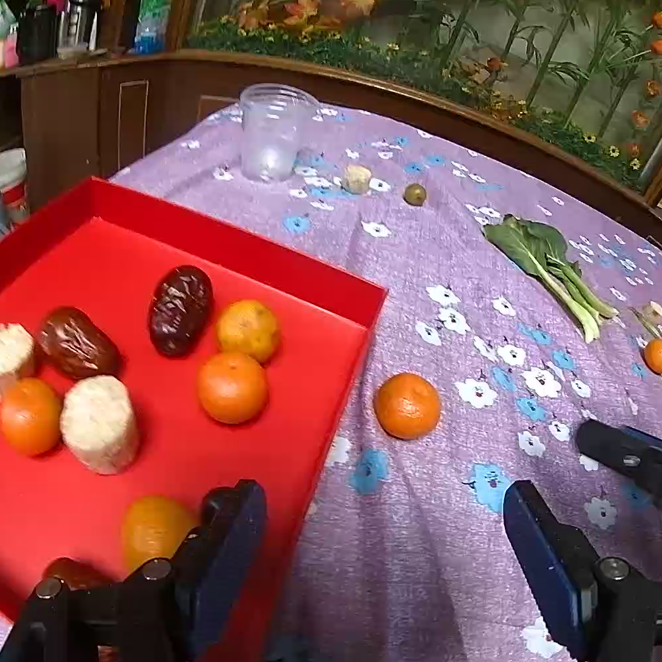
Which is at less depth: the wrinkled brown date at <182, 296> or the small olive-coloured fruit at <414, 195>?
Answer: The wrinkled brown date
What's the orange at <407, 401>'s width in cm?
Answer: 3.3 cm
